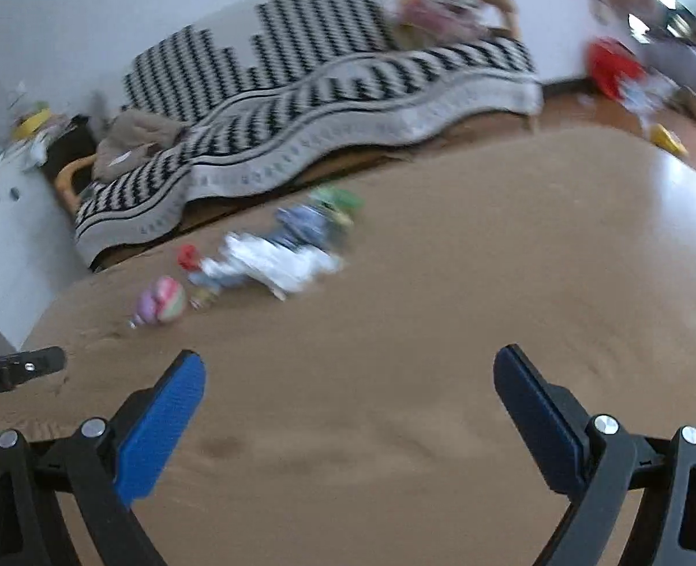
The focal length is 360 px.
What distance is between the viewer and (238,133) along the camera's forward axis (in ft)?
3.014

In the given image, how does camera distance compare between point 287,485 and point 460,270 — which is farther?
point 460,270

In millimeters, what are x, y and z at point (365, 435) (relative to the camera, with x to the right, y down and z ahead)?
(12, 103, 224)

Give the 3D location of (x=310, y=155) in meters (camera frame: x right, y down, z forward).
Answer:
(-0.105, -0.350, 0.931)

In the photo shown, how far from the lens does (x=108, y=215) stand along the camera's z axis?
0.968 m

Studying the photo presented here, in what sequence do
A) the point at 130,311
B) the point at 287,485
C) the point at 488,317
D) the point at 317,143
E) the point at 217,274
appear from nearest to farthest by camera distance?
the point at 287,485 → the point at 488,317 → the point at 217,274 → the point at 130,311 → the point at 317,143

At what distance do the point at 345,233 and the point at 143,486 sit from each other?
0.359 meters

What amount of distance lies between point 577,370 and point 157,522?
1.084 feet

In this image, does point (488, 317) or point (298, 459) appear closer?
point (298, 459)

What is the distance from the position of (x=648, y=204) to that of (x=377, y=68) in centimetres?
89.3

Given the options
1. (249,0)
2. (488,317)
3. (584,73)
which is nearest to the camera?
(488,317)

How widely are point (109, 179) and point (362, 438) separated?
134.9 centimetres

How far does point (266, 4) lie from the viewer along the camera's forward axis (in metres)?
1.111

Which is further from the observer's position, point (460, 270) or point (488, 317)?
point (460, 270)

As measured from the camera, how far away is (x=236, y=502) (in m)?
0.208

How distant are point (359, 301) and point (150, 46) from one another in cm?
170.7

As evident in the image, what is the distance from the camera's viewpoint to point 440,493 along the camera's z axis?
0.588 ft

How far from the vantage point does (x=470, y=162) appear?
437mm

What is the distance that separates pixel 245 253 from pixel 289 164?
672 millimetres

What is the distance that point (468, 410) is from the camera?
0.698ft

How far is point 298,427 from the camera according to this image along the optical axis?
0.243m

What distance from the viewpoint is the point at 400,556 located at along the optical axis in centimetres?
15.7

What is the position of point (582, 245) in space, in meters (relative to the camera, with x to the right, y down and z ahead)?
(0.216, -0.031, 0.274)
